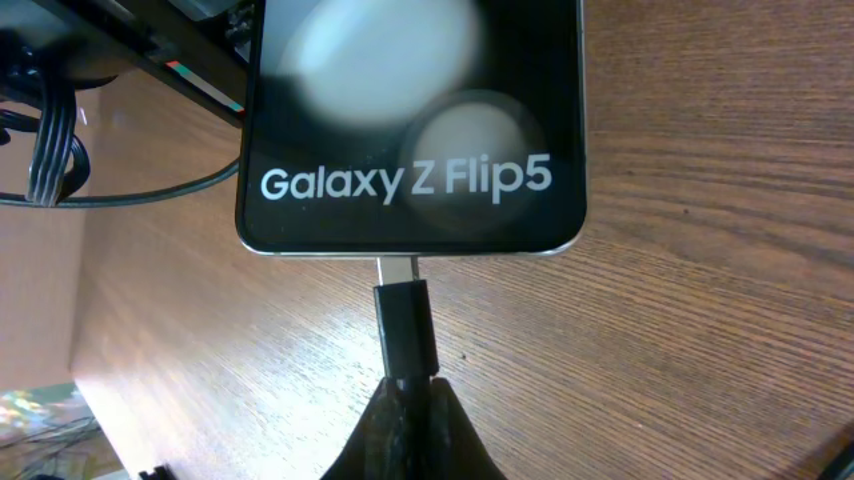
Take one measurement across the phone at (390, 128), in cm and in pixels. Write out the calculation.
True span: about 7.0 cm
Endpoints: (244, 128), (585, 128)
Span in pixels = 585 - 244 = 341 px
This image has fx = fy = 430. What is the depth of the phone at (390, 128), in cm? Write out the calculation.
Depth = focal length * true span / span in pixels = 430 * 7.0 / 341 = 8.8 cm
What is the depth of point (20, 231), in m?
0.58
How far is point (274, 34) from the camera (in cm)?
9.6
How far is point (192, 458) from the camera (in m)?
0.38
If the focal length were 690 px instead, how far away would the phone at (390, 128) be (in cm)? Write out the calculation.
Depth = focal length * true span / span in pixels = 690 * 7.0 / 341 = 14.2 cm
